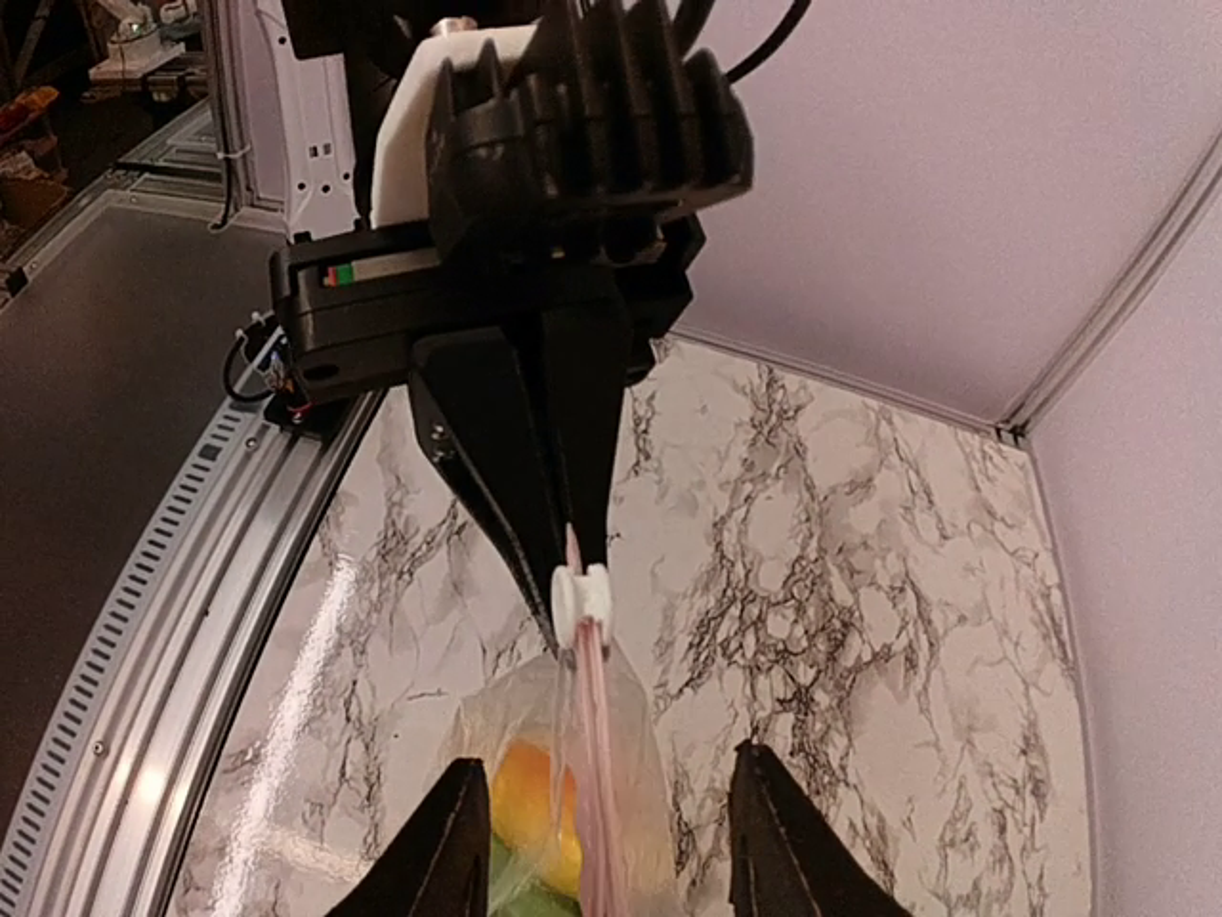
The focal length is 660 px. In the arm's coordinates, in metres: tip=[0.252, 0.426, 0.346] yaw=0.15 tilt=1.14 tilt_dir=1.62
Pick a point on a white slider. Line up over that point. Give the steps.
White slider: pixel (579, 597)
Where the gripper would land: (491, 870)
Offset right in the image ≈ -0.001 m
Offset up in the image ≈ 0.043 m
Image right, in the arm's axes = (cos(yaw), sin(yaw)) = (cos(0.15), sin(0.15)) = (0.989, 0.149)
Image up, in the arm's axes = (-sin(yaw), cos(yaw)) = (-0.149, 0.989)
Move = offset right · image right + offset up · image up = -0.001 · (0.989, 0.149) + 0.043 · (-0.149, 0.989) = (-0.007, 0.042) m
Goal = tip + move = (0.252, 0.426) + (-0.007, 0.042) = (0.245, 0.468) m
Distance to move = √((-0.007)² + 0.042²) = 0.043 m
Lined up before moving (within 0.02 m)? 0.043 ≥ 0.02, so no
